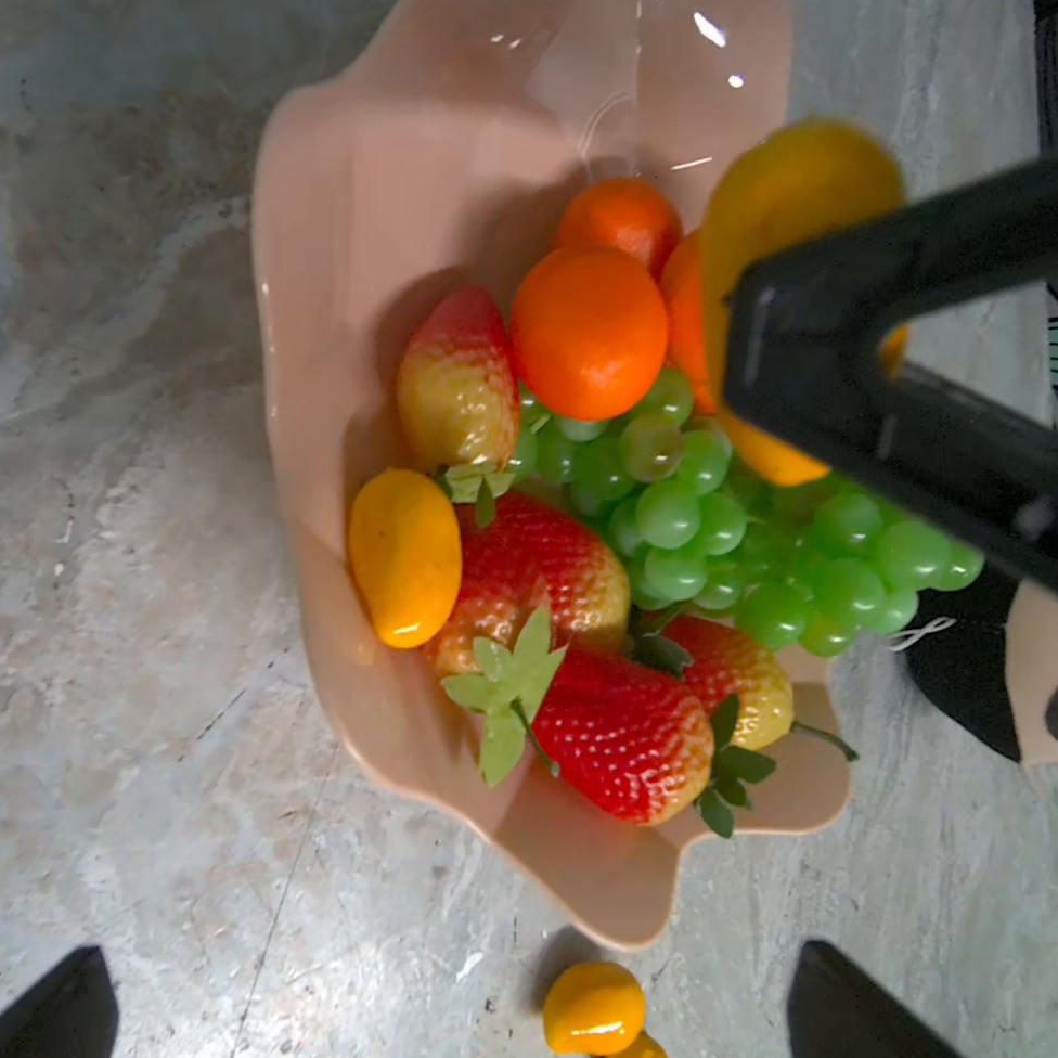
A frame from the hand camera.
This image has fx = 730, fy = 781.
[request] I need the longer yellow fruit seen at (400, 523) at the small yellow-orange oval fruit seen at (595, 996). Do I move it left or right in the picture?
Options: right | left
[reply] right
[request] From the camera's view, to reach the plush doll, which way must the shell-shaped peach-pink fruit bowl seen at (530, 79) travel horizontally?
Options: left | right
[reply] right
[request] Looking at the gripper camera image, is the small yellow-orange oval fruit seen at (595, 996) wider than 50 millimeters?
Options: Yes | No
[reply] No
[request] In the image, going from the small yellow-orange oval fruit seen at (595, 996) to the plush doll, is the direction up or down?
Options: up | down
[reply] up
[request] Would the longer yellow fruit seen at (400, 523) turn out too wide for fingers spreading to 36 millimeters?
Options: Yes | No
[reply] No
